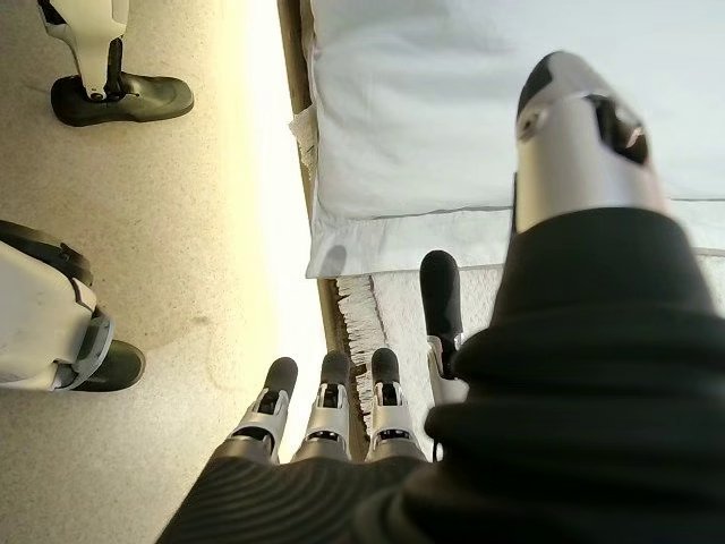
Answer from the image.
<question>Report the depth value at the spot at (470, 286). [mm] Format: JSON</question>
<answer>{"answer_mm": 282}</answer>
<question>what's the real distance the spot at (648, 73) to the spot at (276, 282)
[mm] Format: JSON</question>
<answer>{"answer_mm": 471}</answer>
<question>Answer this for the image: the spot at (648, 73) closer to the camera than the spot at (213, 357)? Format: JSON</question>
<answer>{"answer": true}</answer>
